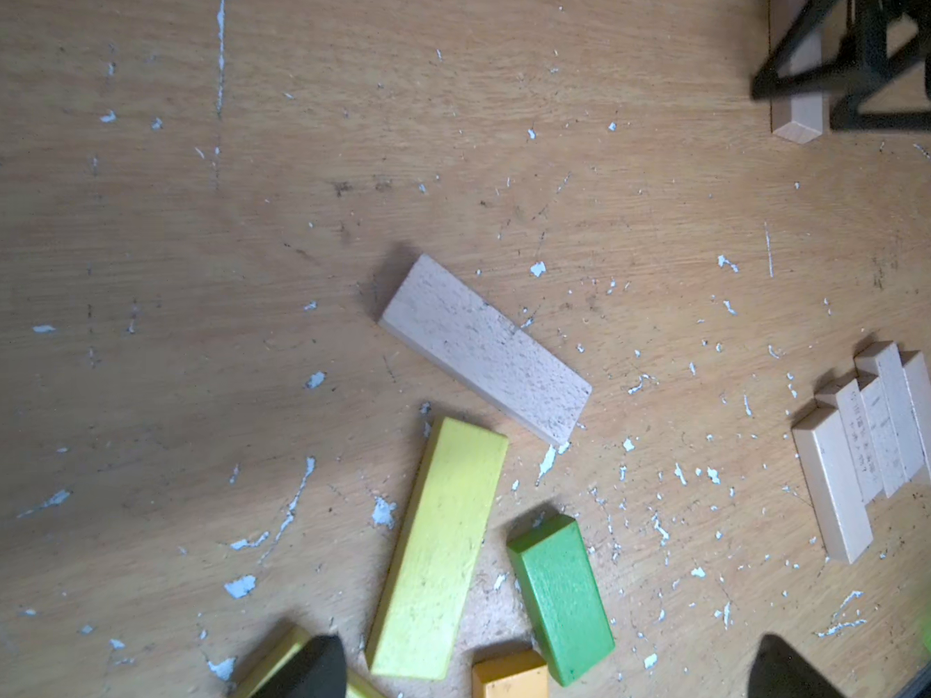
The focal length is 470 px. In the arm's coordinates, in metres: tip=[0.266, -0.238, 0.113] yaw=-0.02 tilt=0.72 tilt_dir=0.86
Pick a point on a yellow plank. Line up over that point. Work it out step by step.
Yellow plank: pixel (438, 548)
Spot straight below the gripper: (417, 554)
Error right in the image ~ 0.008 m
Error up in the image ~ 0.001 m
Image right, in the arm's axes = (cos(yaw), sin(yaw)) = (cos(-0.02), sin(-0.02)) = (1.000, -0.020)
Image up, in the arm's axes = (-sin(yaw), cos(yaw)) = (0.020, 1.000)
Move = error right * image right + error up * image up = 0.008 * (1.000, -0.020) + 0.001 * (0.020, 1.000) = (0.008, 0.001) m
Goal = tip + move = (0.266, -0.238) + (0.008, 0.001) = (0.274, -0.237) m
Length of the move = sqrt(0.008**2 + 0.001**2) = 0.008 m
Lined up already (within 0.02 m)? 0.008 < 0.02, so yes
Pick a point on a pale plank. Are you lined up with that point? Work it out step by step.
Pale plank: pixel (485, 349)
Spot straight below the gripper: (417, 554)
Error right in the image ~ 0.026 m
Error up in the image ~ 0.073 m
Image right, in the arm's axes = (cos(yaw), sin(yaw)) = (cos(-0.02), sin(-0.02)) = (1.000, -0.020)
Image up, in the arm's axes = (-sin(yaw), cos(yaw)) = (0.020, 1.000)
Move = error right * image right + error up * image up = 0.026 * (1.000, -0.020) + 0.073 * (0.020, 1.000) = (0.027, 0.072) m
Goal = tip + move = (0.266, -0.238) + (0.027, 0.072) = (0.293, -0.166) m
Length of the move = sqrt(0.027**2 + 0.072**2) = 0.077 m
Lined up (within 0.02 m)? 0.077 >= 0.02, so no
